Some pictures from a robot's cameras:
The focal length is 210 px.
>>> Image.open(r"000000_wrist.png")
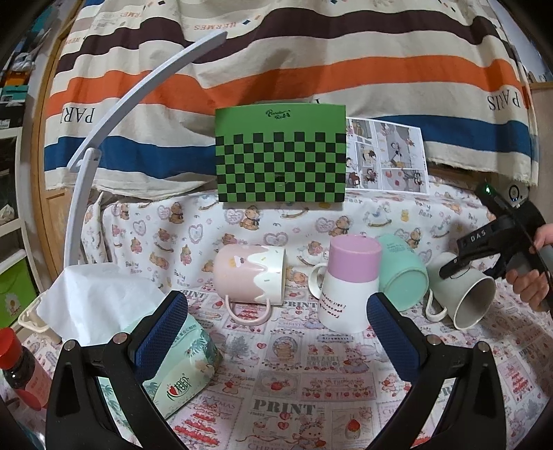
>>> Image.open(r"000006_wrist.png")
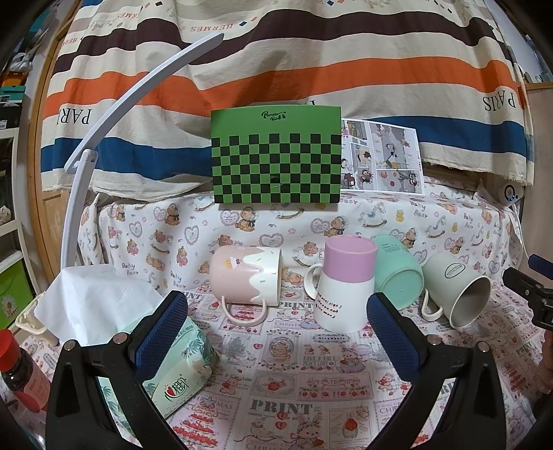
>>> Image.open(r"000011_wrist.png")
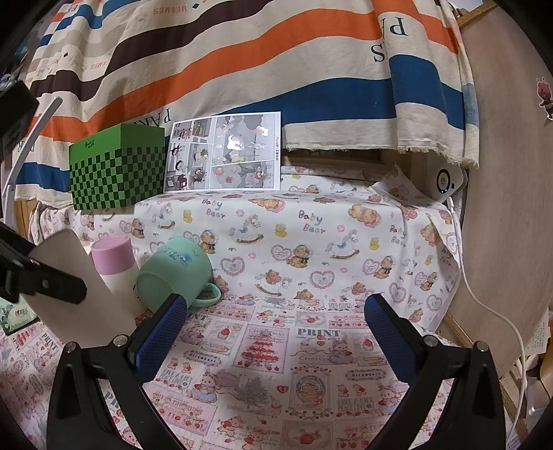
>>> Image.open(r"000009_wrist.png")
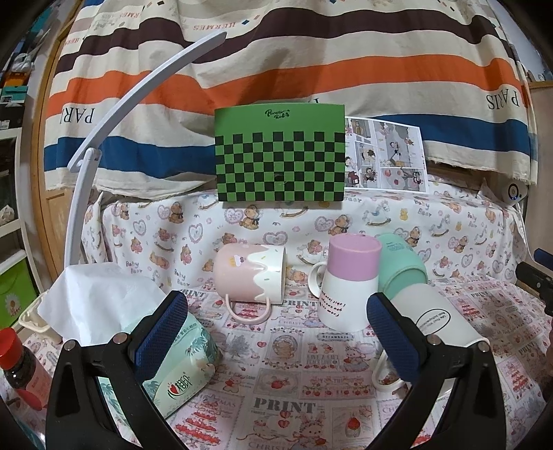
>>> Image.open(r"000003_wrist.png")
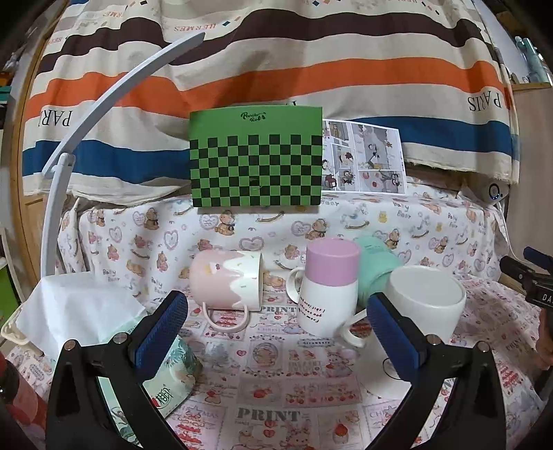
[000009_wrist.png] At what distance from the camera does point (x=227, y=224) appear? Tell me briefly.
Maybe 31.4 centimetres.
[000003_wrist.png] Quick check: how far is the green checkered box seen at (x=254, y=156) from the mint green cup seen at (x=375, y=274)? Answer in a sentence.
I get 21.3 centimetres.
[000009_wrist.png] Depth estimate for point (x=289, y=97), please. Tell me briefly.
Approximately 34.8 centimetres.
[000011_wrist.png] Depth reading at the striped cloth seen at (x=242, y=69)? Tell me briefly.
32.3 centimetres.
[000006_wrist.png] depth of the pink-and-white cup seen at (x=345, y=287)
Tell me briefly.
Around 22.2 centimetres.
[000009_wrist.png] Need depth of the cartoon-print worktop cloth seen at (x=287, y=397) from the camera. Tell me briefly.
Roughly 15.0 centimetres from the viewpoint.
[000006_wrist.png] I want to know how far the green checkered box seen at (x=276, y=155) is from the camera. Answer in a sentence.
I'd estimate 26.4 centimetres.
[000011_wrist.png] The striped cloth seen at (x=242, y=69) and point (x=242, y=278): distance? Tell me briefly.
Around 38.9 centimetres, point to point.
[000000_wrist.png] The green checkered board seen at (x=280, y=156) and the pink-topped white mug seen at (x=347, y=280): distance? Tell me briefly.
Approximately 17.3 centimetres.
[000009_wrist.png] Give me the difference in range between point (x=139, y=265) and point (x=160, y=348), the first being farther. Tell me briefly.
29.8 centimetres more distance.
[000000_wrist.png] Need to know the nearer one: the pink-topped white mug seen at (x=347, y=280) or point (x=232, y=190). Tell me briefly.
Going with the pink-topped white mug seen at (x=347, y=280).
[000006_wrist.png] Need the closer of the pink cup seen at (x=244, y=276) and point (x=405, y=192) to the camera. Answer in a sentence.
Pretty sure it's the pink cup seen at (x=244, y=276).
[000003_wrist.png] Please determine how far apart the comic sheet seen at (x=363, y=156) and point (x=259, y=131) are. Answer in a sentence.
It comes to 24.7 centimetres.
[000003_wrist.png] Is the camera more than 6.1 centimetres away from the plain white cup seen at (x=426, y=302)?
yes
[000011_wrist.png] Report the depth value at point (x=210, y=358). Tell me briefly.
19.6 centimetres.
